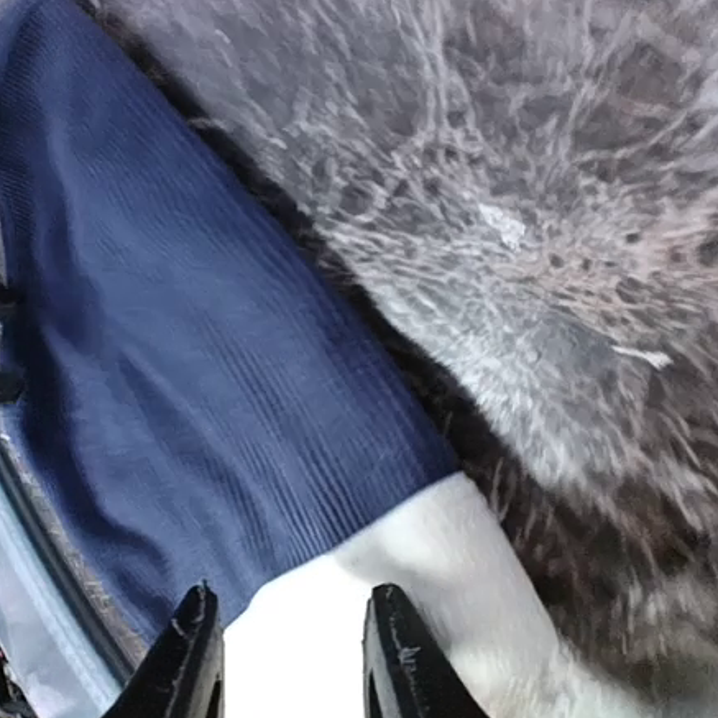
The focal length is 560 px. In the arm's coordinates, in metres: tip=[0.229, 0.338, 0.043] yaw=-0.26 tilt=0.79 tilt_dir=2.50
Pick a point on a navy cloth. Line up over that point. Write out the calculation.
Navy cloth: pixel (216, 424)
Going straight down, the gripper lands at: (345, 600)
Error right in the picture ≈ -0.041 m
Error up in the picture ≈ 0.028 m
Picture right, in the arm's axes = (cos(yaw), sin(yaw)) = (cos(-0.26), sin(-0.26)) = (0.966, -0.257)
Picture up, in the arm's axes = (-sin(yaw), cos(yaw)) = (0.257, 0.966)
Move = error right * picture right + error up * picture up = -0.041 * (0.966, -0.257) + 0.028 * (0.257, 0.966) = (-0.032, 0.038) m
Goal = tip + move = (0.229, 0.338) + (-0.032, 0.038) = (0.197, 0.376) m
Length of the move = sqrt((-0.032)^2 + 0.038^2) = 0.050 m
Lined up before the move (within 0.02 m)? 0.050 >= 0.02, so no
